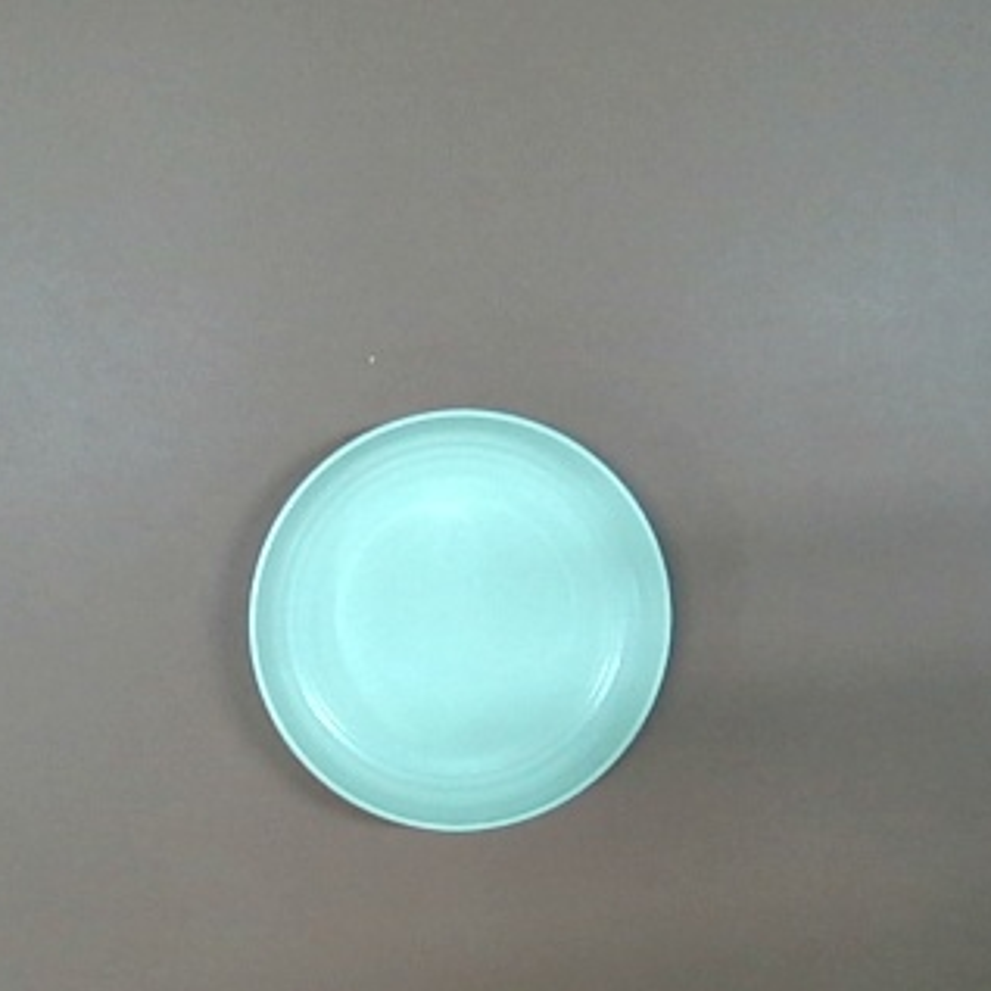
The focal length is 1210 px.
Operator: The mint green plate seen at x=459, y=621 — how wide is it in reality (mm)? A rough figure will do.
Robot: 180
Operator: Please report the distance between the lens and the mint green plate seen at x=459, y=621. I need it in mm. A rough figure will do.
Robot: 535
